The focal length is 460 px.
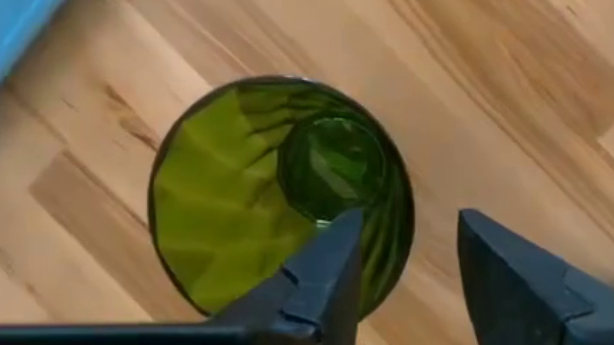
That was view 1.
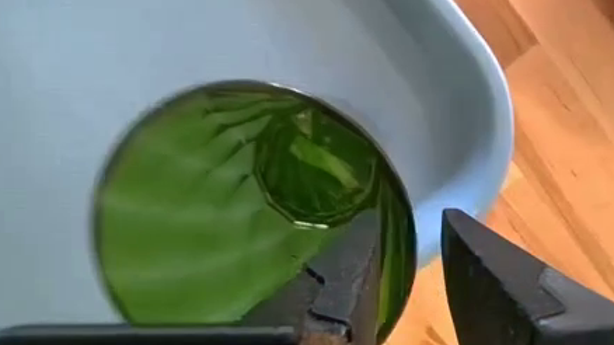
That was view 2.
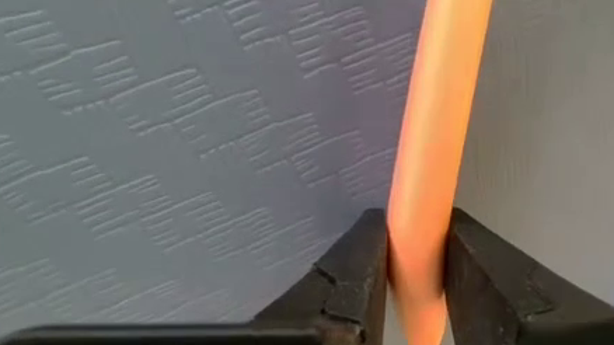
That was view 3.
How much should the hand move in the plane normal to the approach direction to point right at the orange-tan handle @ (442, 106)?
right by 0.2 centimetres; up by 3.4 centimetres
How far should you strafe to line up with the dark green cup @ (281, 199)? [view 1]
left by 6.2 centimetres
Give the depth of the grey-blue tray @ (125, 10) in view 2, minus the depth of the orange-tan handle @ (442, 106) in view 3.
14.3 centimetres
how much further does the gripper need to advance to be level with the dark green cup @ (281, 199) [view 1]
~13.7 centimetres
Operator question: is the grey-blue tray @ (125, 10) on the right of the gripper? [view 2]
no
